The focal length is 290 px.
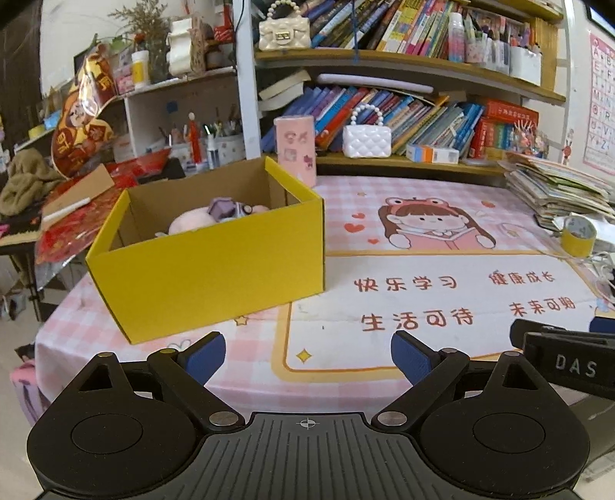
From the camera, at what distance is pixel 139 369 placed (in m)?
0.08

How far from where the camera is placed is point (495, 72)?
0.50 meters

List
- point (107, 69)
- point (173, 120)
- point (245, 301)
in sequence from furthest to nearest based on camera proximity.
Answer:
point (173, 120) → point (107, 69) → point (245, 301)

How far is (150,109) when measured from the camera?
758 millimetres

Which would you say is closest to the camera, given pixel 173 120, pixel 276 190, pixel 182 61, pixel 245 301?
pixel 245 301

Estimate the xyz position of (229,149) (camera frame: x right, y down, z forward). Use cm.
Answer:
(-24.2, -35.1, 79.9)

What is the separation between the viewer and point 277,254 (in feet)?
0.92

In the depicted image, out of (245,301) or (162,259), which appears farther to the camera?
(245,301)

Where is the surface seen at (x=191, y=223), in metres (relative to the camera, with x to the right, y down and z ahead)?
(-0.154, -0.054, 0.351)

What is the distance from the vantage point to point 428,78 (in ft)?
2.16

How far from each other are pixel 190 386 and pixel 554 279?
1.623ft

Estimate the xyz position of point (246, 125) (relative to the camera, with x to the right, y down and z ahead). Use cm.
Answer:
(-15.5, -34.6, 64.1)

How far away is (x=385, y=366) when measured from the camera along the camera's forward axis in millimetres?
250

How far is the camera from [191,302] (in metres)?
0.27

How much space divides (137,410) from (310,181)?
60.7cm

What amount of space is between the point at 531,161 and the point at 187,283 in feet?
2.38

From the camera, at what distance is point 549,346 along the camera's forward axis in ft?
0.32

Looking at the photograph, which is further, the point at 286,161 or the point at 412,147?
the point at 412,147

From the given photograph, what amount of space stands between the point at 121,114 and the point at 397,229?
0.92 metres

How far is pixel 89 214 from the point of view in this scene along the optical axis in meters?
0.54

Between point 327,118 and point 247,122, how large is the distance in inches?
8.41

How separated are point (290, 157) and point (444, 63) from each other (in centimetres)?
47.5

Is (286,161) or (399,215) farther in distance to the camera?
(286,161)
